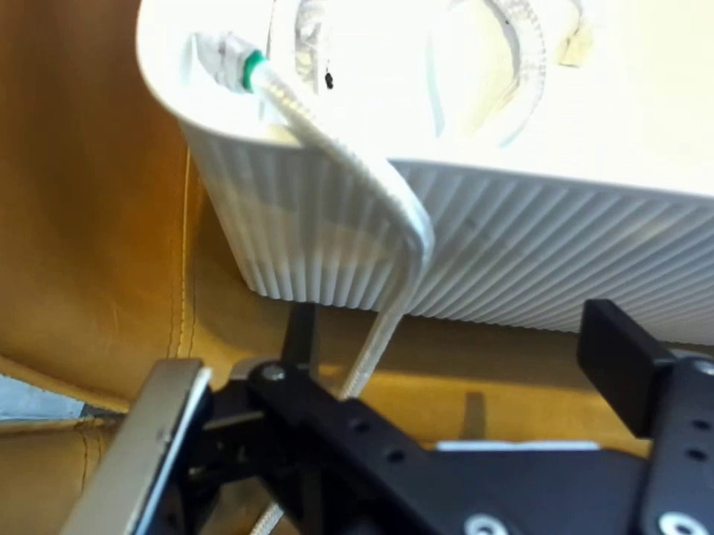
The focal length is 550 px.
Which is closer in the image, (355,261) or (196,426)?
(196,426)

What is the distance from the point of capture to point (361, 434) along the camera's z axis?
9.1 centimetres

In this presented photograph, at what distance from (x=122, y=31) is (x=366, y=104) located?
13.3 cm

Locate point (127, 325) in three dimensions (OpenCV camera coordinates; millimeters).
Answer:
(-85, 22, 203)

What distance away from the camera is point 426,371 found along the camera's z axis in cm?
27.1

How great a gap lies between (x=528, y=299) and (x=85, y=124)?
0.182 meters

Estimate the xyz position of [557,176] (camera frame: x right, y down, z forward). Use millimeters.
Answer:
(47, -22, 129)

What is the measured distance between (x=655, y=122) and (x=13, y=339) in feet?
1.120

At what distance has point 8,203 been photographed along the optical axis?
5.91 inches

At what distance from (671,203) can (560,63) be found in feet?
0.746

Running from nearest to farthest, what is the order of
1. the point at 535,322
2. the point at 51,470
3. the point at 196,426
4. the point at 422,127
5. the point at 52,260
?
the point at 196,426 < the point at 52,260 < the point at 51,470 < the point at 535,322 < the point at 422,127

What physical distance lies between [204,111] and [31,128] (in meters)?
0.074

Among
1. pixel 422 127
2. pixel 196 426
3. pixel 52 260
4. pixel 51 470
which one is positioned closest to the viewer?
pixel 196 426

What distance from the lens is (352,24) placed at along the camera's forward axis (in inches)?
12.86

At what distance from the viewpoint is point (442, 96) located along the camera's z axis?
1.036ft

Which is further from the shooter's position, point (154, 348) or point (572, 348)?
point (572, 348)

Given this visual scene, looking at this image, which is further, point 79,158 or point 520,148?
point 520,148

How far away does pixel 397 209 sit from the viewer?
0.463ft

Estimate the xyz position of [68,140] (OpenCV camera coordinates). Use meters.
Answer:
(-0.096, -0.043, 0.183)

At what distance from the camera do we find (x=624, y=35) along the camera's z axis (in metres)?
0.346

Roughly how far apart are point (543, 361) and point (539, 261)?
11.3 cm

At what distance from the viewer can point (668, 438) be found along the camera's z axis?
0.292 ft

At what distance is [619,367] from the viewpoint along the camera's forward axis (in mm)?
142
